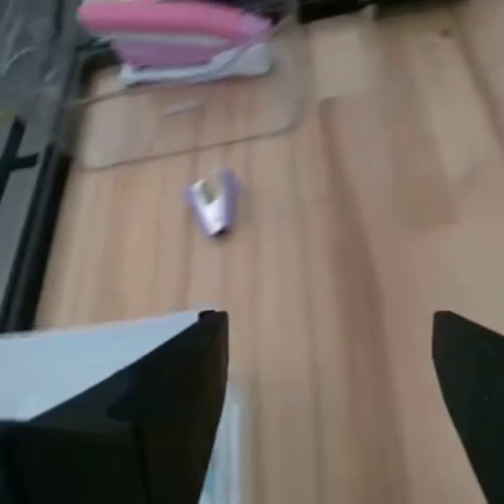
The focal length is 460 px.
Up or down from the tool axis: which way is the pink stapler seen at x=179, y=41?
To aim directly at the pink stapler seen at x=179, y=41, the end effector must shift, in its own frame, up.
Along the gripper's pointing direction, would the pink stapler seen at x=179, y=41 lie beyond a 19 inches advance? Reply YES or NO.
NO
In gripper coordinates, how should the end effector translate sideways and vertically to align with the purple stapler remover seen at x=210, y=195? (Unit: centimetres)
Move the gripper 8.2 centimetres to the left and 2.9 centimetres down.
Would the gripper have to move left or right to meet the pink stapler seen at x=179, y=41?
Confirmed: left.
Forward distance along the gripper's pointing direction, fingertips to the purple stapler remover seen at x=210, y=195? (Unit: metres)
Around 0.288 metres to go.
